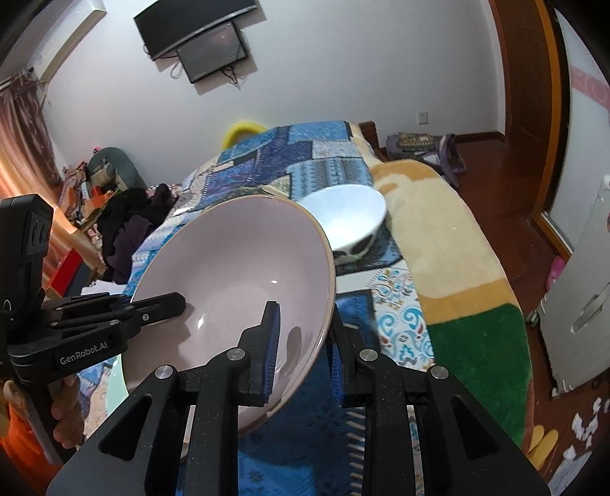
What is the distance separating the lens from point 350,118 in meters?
1.373

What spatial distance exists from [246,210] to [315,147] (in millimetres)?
527

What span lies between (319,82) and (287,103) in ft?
0.827

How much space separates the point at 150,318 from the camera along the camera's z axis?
5.51 inches

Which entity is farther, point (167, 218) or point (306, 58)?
point (306, 58)

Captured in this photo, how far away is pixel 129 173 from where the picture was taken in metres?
1.365

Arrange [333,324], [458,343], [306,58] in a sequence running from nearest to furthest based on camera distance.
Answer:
[333,324], [458,343], [306,58]

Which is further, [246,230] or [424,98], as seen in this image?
[424,98]

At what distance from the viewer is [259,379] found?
70 millimetres

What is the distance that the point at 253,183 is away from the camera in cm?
61.3

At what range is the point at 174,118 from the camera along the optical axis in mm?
1264

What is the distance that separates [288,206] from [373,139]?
3.049 feet

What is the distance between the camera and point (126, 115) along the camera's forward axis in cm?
115.7

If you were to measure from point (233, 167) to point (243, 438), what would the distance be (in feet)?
2.575

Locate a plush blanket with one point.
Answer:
(450, 259)

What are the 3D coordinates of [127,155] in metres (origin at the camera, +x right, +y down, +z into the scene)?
(-1.348, -0.774, 1.374)

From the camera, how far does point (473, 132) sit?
136.6 centimetres

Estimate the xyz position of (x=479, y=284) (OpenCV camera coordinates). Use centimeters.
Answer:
(18.0, 3.1, 18.3)
